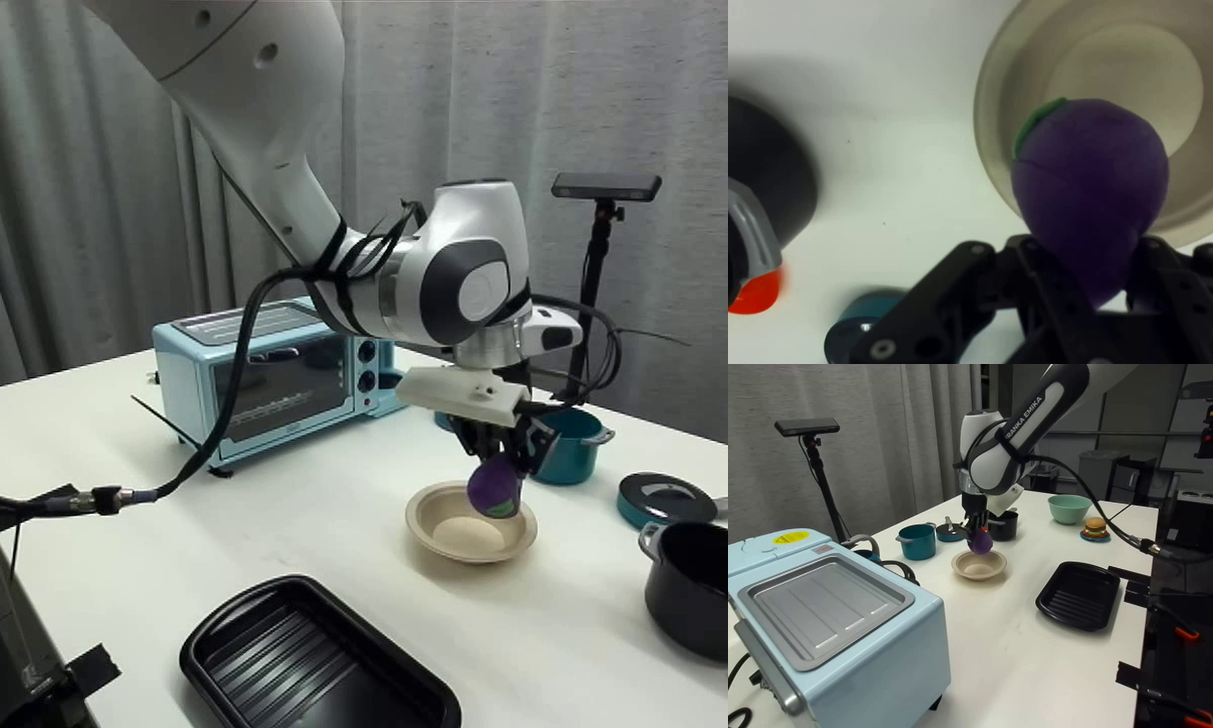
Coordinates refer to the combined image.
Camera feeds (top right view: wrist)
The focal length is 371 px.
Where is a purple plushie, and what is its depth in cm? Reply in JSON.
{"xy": [1090, 167], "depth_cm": 12.6}
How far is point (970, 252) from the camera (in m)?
0.12
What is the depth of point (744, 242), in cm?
19.0
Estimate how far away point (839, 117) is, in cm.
24.2
